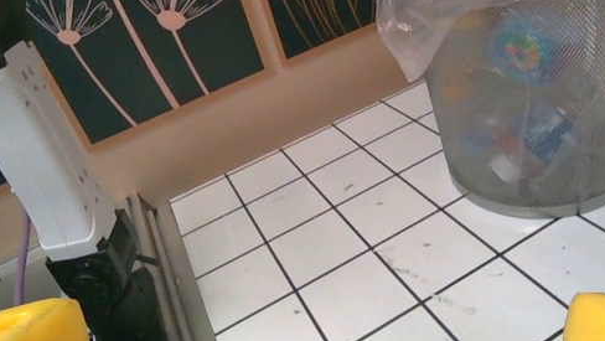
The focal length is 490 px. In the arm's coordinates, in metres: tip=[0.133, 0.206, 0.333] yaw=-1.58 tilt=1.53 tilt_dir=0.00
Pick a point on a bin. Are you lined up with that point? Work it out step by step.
Bin: pixel (538, 98)
Going straight down, the gripper lands: below the picture
Offset right in the picture: about 0.169 m
Offset up in the picture: about 0.346 m
Picture right, in the arm's axes = (cos(yaw), sin(yaw)) = (cos(-1.58), sin(-1.58)) = (-0.009, -1.000)
Picture up, in the arm's axes = (-sin(yaw), cos(yaw)) = (1.000, -0.009)
Move = offset right * picture right + offset up * picture up = 0.169 * (-0.009, -1.000) + 0.346 * (1.000, -0.009) = (0.344, -0.172) m
Goal = tip + move = (0.133, 0.206) + (0.344, -0.172) = (0.477, 0.034) m
Distance to move = sqrt(0.344^2 + (-0.172)^2) = 0.385 m
Lined up (within 0.02 m)? 0.385 >= 0.02, so no
